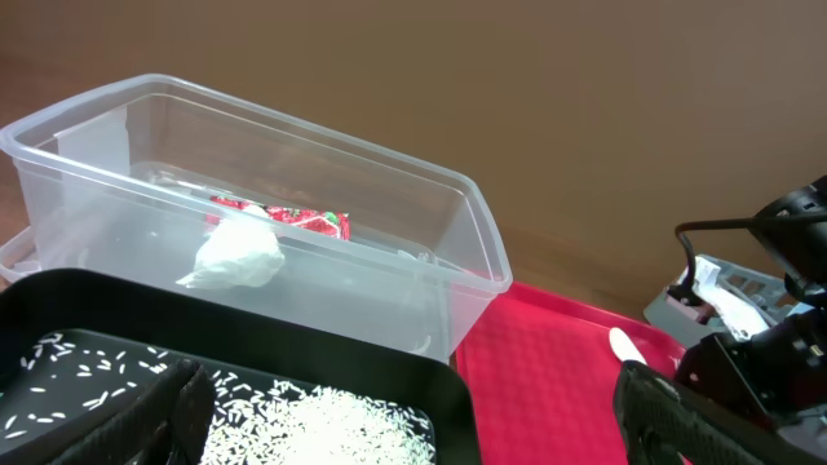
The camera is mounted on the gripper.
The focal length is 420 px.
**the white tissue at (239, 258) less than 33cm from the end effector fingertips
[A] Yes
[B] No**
[A] Yes

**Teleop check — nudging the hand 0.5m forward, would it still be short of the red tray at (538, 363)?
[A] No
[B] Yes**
[A] No

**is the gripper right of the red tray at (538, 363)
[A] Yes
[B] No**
[B] No

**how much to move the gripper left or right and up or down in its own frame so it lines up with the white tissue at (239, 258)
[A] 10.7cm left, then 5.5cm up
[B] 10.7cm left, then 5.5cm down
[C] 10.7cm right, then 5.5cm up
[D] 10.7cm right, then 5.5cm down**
[B] 10.7cm left, then 5.5cm down

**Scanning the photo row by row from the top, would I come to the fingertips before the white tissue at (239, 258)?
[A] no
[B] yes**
[A] no

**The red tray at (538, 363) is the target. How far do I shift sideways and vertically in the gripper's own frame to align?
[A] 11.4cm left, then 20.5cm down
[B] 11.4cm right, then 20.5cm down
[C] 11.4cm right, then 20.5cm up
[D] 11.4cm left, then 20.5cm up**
[B] 11.4cm right, then 20.5cm down

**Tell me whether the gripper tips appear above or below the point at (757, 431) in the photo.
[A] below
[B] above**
[B] above

